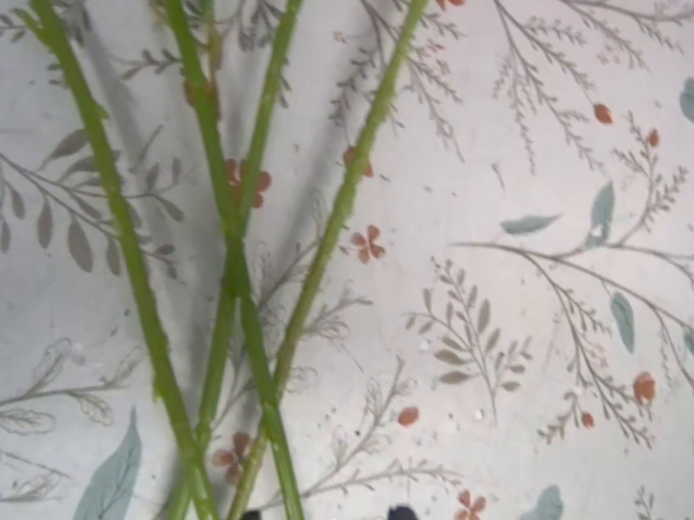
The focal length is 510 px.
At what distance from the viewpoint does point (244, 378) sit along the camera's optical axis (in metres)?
0.157

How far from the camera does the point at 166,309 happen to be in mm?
151

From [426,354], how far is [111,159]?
0.116 meters

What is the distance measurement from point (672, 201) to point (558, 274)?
0.221 ft

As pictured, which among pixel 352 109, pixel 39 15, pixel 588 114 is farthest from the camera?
pixel 588 114

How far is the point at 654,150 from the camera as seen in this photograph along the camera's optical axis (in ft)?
0.728

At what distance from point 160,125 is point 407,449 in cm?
12.6

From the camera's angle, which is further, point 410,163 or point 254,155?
point 410,163

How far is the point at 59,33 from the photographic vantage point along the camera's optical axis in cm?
13.9

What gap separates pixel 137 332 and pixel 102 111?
0.202 ft

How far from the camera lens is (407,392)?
0.579 ft

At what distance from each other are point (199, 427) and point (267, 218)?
0.203 ft

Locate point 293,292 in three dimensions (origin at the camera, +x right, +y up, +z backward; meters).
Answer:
(-0.018, -0.009, -0.165)

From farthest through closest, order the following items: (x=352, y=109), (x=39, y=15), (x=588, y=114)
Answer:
(x=588, y=114)
(x=352, y=109)
(x=39, y=15)

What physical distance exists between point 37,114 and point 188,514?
116 mm

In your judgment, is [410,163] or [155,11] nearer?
[155,11]

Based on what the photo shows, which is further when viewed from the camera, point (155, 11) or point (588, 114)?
point (588, 114)

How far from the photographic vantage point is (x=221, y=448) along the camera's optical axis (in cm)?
15.4

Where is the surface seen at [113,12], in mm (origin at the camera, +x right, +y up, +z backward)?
(-71, 70, -150)

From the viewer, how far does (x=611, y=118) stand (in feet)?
0.705

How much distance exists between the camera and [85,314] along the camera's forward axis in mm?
143

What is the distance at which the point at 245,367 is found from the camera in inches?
6.21

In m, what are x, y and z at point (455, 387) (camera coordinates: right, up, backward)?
(0.037, -0.041, -0.183)
